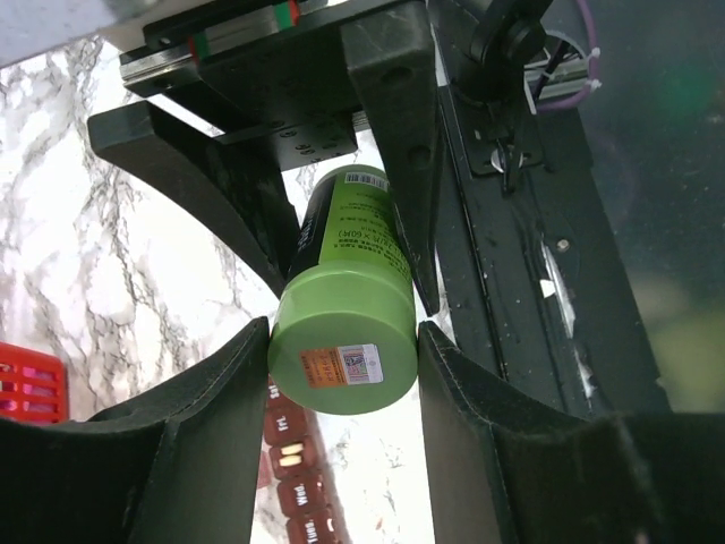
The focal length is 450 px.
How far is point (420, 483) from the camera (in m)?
0.370
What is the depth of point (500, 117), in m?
0.435
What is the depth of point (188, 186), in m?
0.141
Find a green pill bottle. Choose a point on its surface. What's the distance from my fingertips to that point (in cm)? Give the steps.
Where the fingertips would meet: pixel (346, 333), depth: about 14.9 cm
Green pill bottle: pixel (343, 354), depth: about 13.9 cm
Forward = object depth - fingertip depth = 13.9 - 14.9 = -1.0 cm
Right of the fingertips: about 0.0 cm
Down from the fingertips: about 0.5 cm
Straight-line distance = sqrt(forward^2 + right^2 + down^2) = sqrt((-1.0)^2 + 0.0^2 + 0.5^2) = 1.1 cm
